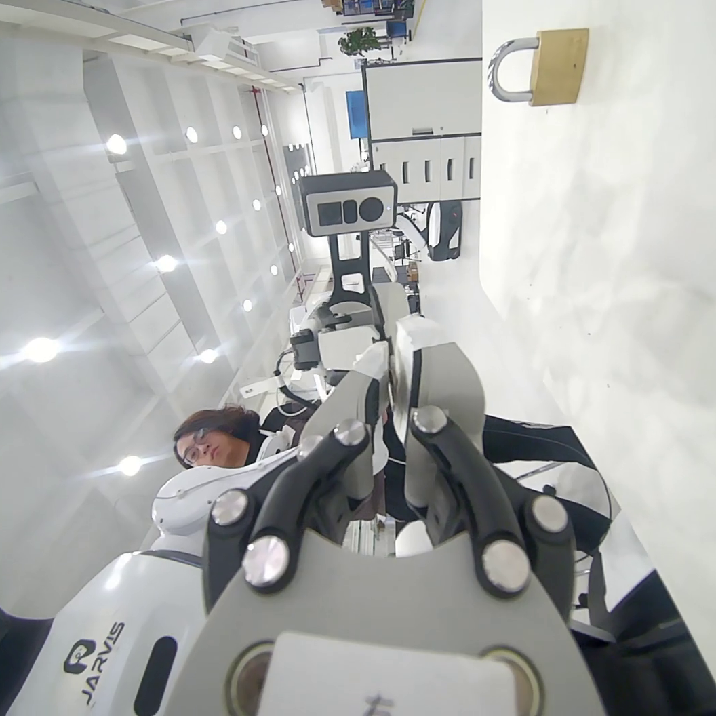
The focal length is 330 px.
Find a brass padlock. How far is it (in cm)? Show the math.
Position in the image: (559, 51)
Edge pixels: (537, 37), (540, 105)
Apparent span = √((540 − 537)² + (105 − 37)²) = 68 px
Real span ≈ 4.2 cm
Distance = focal length × real span ÷ apparent span = 330 × 4.2 ÷ 68 = 20.4 cm
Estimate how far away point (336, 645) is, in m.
0.046
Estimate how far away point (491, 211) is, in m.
0.431
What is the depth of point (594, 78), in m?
0.190
